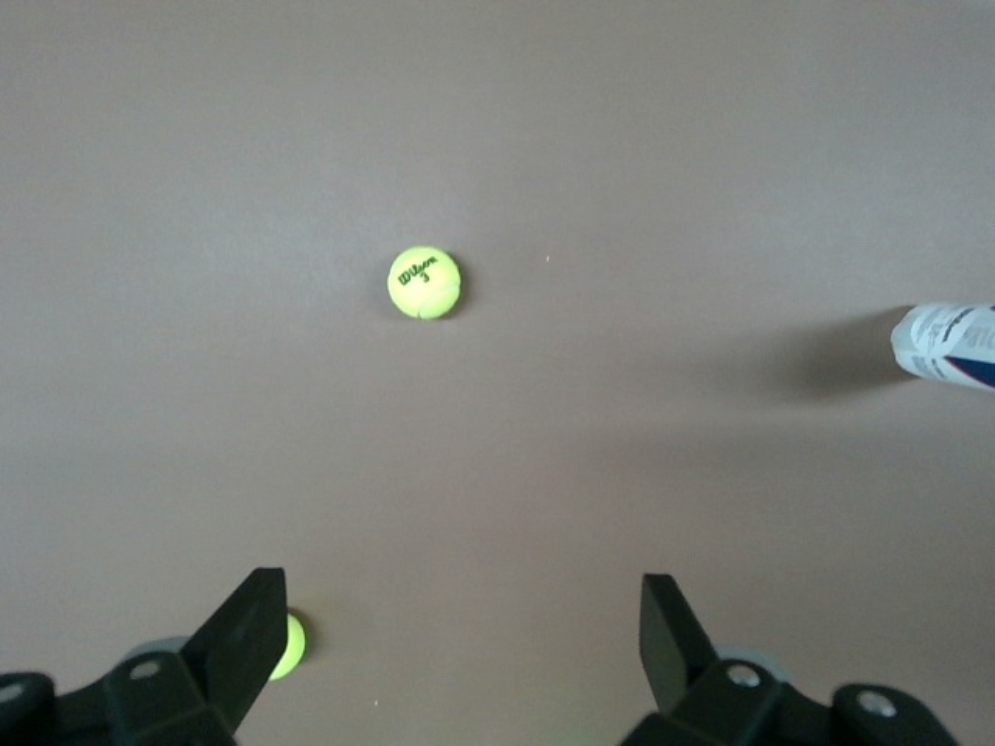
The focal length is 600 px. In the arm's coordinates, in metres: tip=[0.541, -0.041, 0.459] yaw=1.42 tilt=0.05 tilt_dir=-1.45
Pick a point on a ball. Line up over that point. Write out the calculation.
Ball: pixel (423, 283)
Going straight down, the gripper lands at: (514, 393)
Gap right in the image: about -0.081 m
Gap up in the image: about 0.112 m
Image right, in the arm's axes = (cos(yaw), sin(yaw)) = (cos(1.42), sin(1.42)) = (0.150, 0.989)
Image up, in the arm's axes = (-sin(yaw), cos(yaw)) = (-0.989, 0.150)
Move = gap right * image right + gap up * image up = -0.081 * (0.150, 0.989) + 0.112 * (-0.989, 0.150) = (-0.123, -0.063) m
Goal = tip + move = (0.541, -0.041) + (-0.123, -0.063) = (0.418, -0.104) m
Length of the move = sqrt((-0.123)^2 + (-0.063)^2) = 0.138 m
Lined up before the move (within 0.02 m)? 0.138 >= 0.02, so no
